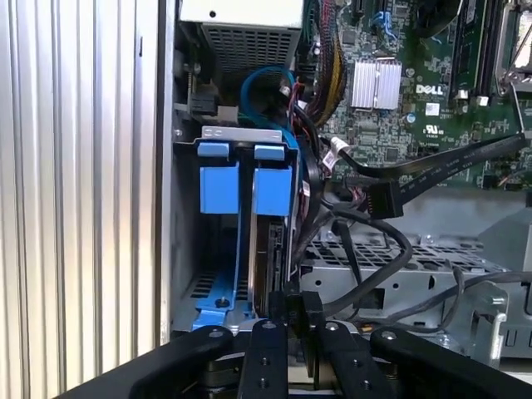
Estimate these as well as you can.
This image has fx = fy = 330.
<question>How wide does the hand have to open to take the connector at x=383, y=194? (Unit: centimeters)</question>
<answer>1.3 cm.</answer>
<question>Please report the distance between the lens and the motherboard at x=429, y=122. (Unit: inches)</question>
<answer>12.4 in.</answer>
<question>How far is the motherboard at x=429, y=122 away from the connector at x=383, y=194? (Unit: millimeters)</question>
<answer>234 mm.</answer>
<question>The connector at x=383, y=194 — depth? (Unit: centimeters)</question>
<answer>12.5 cm.</answer>
